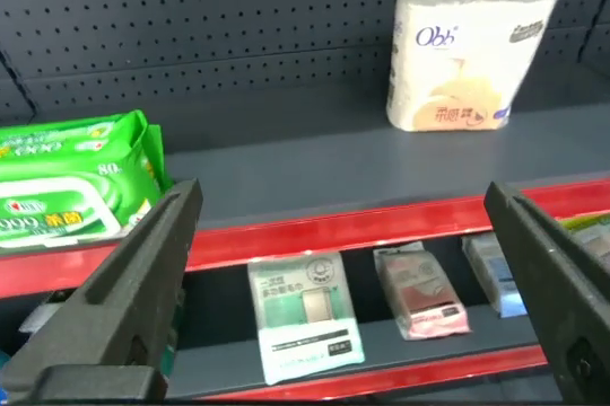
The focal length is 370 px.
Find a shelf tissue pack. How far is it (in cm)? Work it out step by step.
Position in the image: (465, 40)
Edge pixels: (391, 65), (529, 65)
Size in the image = 529 − 391 = 138 px
Actual size ≈ 15.1 cm
Distance = focal length × actual size / size in the image = 370 × 15.1 / 138 = 40.5 cm
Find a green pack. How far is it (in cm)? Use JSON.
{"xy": [63, 181], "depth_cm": 31.1}
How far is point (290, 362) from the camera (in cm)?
65.5
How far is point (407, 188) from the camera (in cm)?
39.8
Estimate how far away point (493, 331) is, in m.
0.715
